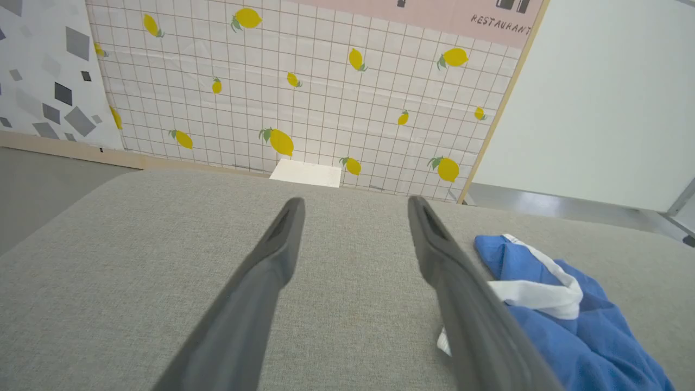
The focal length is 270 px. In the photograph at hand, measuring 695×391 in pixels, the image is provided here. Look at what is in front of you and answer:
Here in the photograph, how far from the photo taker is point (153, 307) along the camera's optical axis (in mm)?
221

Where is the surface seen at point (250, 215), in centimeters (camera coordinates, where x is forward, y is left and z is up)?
(33.8, 12.1, -3.8)

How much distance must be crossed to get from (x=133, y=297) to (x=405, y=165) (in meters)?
0.825

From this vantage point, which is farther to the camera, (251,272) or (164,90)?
(164,90)

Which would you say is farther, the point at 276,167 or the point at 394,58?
the point at 276,167

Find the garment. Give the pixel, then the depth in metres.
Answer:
[564, 321], 0.206 metres

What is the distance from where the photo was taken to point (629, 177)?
1117mm

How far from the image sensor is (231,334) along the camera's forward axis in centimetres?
6.0

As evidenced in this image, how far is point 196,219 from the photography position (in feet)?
1.056

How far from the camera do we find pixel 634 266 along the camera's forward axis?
14.39 inches

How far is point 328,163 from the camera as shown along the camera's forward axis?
0.940 m

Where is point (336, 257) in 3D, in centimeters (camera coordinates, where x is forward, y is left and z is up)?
(29.4, 1.0, -7.9)

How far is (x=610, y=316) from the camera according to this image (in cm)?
20.9

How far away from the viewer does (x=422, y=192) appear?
98.0cm

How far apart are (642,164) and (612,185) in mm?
143

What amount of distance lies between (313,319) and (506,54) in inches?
33.85

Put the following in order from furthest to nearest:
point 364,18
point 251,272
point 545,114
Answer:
point 545,114, point 364,18, point 251,272

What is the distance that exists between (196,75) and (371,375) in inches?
35.43
